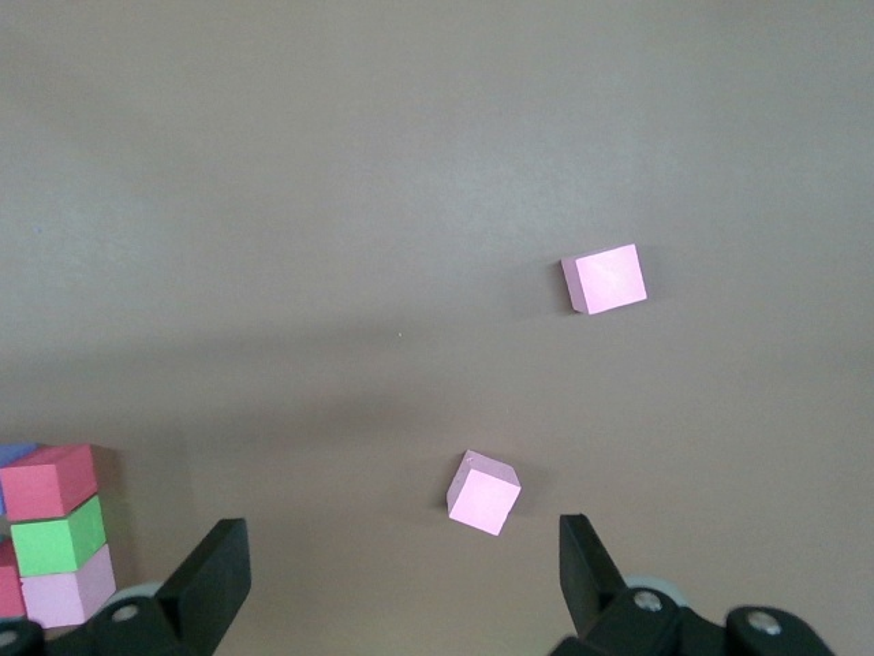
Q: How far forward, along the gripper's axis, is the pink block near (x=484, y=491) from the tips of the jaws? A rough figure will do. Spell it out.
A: thirty-nine centimetres
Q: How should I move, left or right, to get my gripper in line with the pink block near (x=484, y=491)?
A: right
